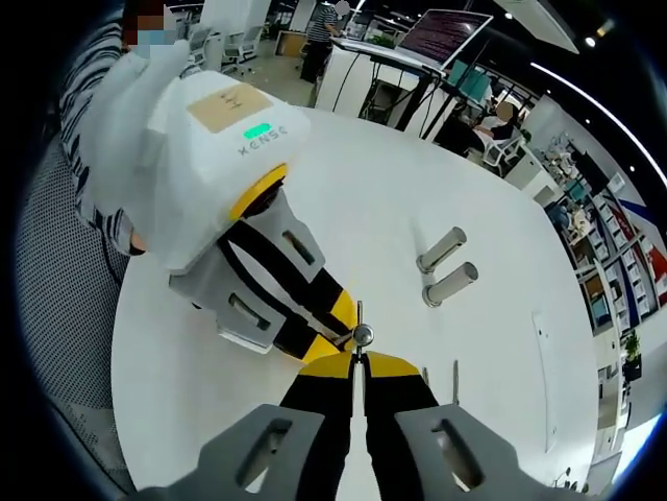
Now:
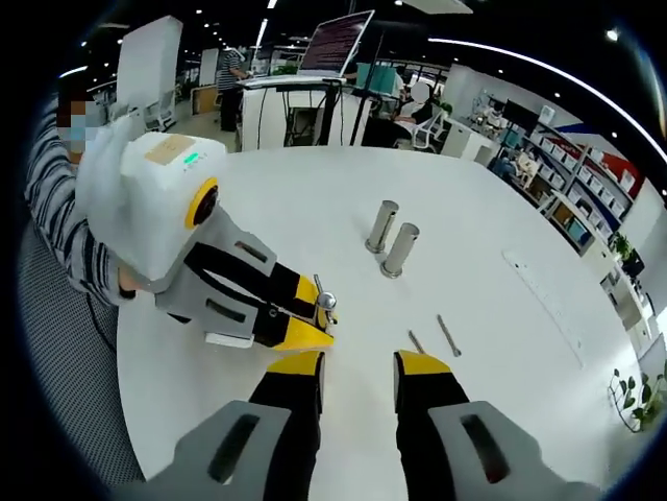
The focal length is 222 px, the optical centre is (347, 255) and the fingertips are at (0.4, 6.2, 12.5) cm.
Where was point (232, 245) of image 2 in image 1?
[280, 235]
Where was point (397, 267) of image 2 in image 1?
[439, 298]
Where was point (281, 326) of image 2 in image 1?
[306, 341]
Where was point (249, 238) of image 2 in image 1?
[301, 230]
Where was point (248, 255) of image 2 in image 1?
[294, 251]
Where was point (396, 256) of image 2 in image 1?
[444, 287]
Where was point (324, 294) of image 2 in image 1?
[363, 328]
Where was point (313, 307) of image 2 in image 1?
[345, 329]
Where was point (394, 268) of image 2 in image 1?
[436, 298]
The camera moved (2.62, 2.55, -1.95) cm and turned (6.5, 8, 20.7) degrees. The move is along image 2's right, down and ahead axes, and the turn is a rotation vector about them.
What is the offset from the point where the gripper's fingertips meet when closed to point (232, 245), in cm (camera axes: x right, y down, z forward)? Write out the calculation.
Match in image 1: (280, 235)
Lens distortion: small
Without the rotation = (280, 235) rotated by (-6.5, -8, -20.7) degrees = (247, 291)
Parallax in y = 291 - 245 = 46 px
Pixels from centre = 291 - 255 = 36 px
Depth = (focal length · move down - pixels from centre · move ahead) / parallax = (222 · 2.55 - 36 · (-1.95)) / 46 = (566.1 - (-70.2)) / 46 = 636.3 / 46 = 13.8 cm
Right of the camera ≈ -7.9 cm
Down from the camera ≈ -0.7 cm
From the fingertips = (right, down, depth) - fingertips = (-7.9, -0.7, 13.8) - (0.4, 6.2, 12.5) = (-8.3, -6.9, 1.3) cm
Is that point where the fingertips would close? no
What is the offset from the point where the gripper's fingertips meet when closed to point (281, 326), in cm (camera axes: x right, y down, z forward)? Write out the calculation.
Match in image 1: (306, 341)
Lens distortion: small
Without the rotation = (306, 341) rotated by (-6.5, -8, -20.7) degrees = (311, 390)
Parallax in y = 390 - 326 = 64 px
Pixels from centre = 390 - 255 = 135 px
Depth = (focal length · move down - pixels from centre · move ahead) / parallax = (222 · 2.55 - 135 · (-1.95)) / 64 = (566.1 - (-263.25)) / 64 = 829.35 / 64 = 13.0 cm
Right of the camera ≈ -4.1 cm
Down from the camera ≈ 4.5 cm
From the fingertips = (right, down, depth) - fingertips = (-4.1, 4.5, 13.0) - (0.4, 6.2, 12.5) = (-4.5, -1.7, 0.5) cm
Is that point where the fingertips would close? maybe
